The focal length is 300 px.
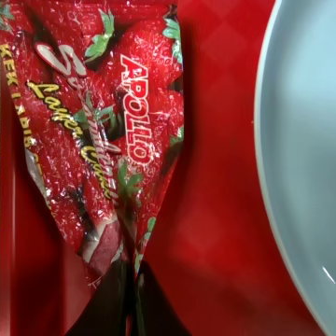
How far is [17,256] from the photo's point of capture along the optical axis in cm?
8.8

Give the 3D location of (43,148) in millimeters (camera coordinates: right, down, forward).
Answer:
(-37, -6, 87)

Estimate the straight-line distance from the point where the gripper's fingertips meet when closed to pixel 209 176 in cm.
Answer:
4.2

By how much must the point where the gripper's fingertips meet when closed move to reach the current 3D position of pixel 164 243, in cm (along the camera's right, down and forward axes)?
(1.1, -0.9, 0.9)

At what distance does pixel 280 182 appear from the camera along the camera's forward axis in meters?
0.10

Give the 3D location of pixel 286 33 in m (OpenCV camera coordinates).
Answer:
(0.036, -0.041, 0.097)

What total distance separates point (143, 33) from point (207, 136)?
40mm

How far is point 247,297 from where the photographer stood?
0.10m

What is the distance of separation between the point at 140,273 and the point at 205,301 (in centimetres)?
3.4

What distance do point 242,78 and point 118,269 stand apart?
2.92 inches

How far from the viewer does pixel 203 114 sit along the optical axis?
0.346 feet

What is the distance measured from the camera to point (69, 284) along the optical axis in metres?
0.10

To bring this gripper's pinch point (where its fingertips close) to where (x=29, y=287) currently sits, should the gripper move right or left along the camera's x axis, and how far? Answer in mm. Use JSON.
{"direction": "left", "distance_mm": 31}

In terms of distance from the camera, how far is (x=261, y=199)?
0.10 metres

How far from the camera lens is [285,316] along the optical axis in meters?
0.10

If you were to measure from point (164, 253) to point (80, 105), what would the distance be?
56 millimetres

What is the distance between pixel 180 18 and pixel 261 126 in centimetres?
4.8

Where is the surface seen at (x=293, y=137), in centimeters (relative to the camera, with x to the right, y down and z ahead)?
(3.9, -1.0, 10.0)

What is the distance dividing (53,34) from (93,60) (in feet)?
0.05

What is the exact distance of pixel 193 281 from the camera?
4.04 inches

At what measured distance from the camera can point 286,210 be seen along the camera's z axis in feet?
0.32
